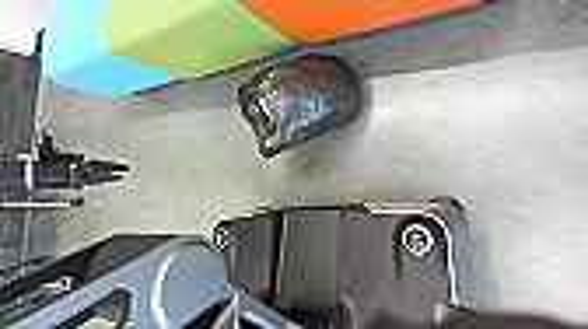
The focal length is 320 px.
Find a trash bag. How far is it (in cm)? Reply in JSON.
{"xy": [302, 96], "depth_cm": 87.0}
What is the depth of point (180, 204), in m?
1.489
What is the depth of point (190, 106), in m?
1.509
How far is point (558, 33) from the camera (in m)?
0.736
